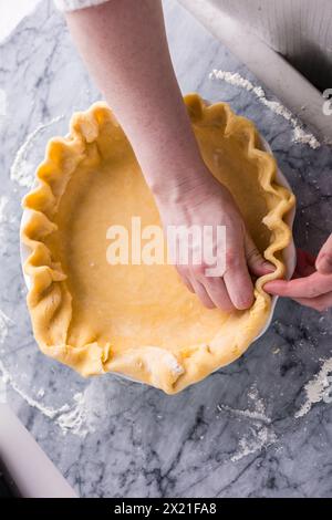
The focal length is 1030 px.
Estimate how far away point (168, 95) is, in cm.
81.3
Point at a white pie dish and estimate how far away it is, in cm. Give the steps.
Location: (287, 252)
Edges: (21, 248), (293, 246)
Apparent size = sqrt((293 - 21)^2 + (248 - 246)^2) = 272 px
True size: about 23.6 cm
Distance = focal length * true size / apparent size = 1030 * 23.6 / 272 = 89.4 cm
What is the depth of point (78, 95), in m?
1.046
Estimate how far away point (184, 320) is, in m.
0.926
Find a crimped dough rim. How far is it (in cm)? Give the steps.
Location: (54, 278)
Edges: (87, 375), (205, 103)
Apparent size = sqrt((205 - 87)^2 + (375 - 103)^2) = 296 px
True size: about 26.6 cm
Distance = focal length * true size / apparent size = 1030 * 26.6 / 296 = 92.6 cm
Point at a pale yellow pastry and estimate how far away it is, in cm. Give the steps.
Location: (142, 293)
Edges: (95, 373), (197, 96)
Apparent size = sqrt((197 - 95)^2 + (373 - 96)^2) = 295 px
True size: about 27.0 cm
Distance = focal length * true size / apparent size = 1030 * 27.0 / 295 = 94.3 cm
